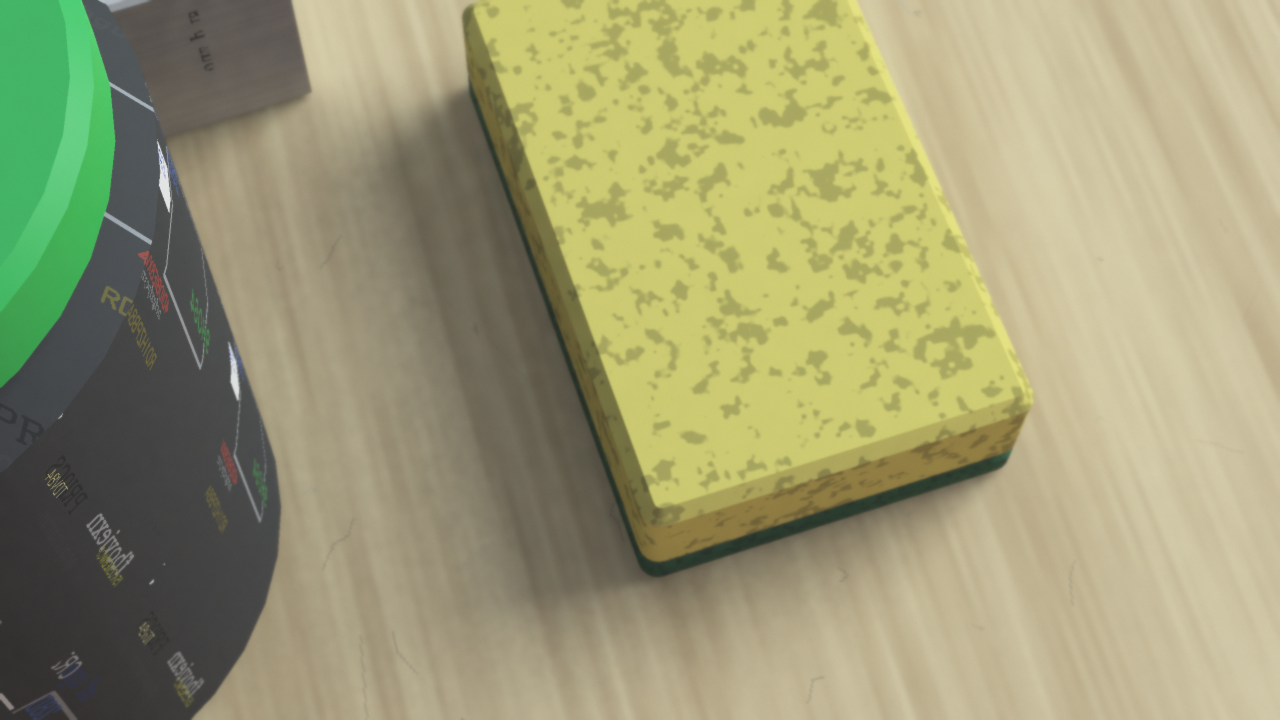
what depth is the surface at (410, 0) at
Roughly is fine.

15 inches

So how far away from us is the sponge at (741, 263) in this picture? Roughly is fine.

13 inches

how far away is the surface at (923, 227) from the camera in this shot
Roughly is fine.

13 inches

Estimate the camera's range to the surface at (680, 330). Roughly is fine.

13 inches

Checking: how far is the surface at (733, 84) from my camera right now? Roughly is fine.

14 inches

